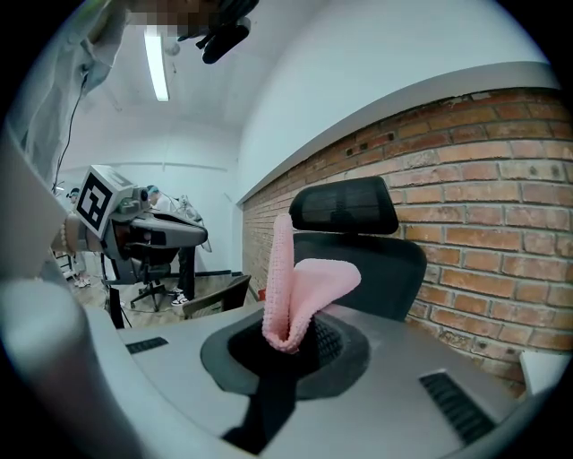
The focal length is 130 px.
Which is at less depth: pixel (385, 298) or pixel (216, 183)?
pixel (385, 298)
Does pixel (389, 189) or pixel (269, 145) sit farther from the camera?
pixel (269, 145)
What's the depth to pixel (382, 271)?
about 36.7 cm
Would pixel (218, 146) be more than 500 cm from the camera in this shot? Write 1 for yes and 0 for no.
0
